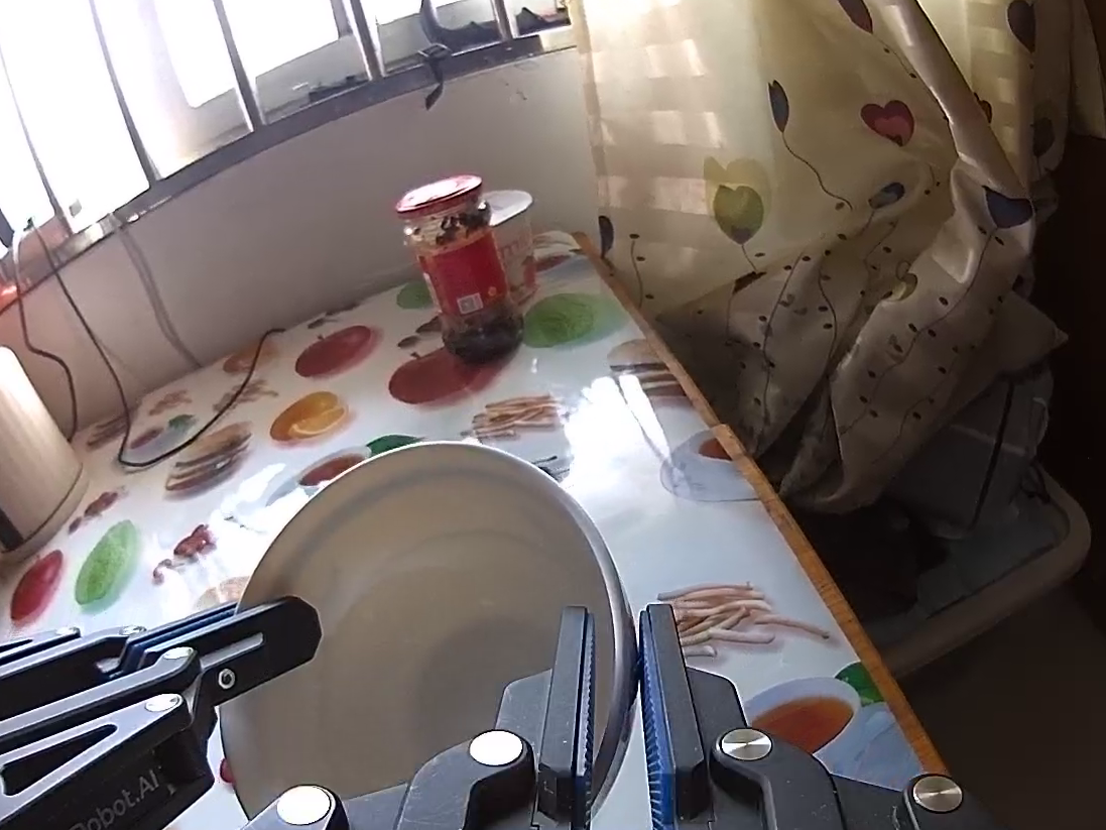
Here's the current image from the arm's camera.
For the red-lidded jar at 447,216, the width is 56 mm.
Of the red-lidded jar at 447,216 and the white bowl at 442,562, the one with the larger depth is the red-lidded jar.
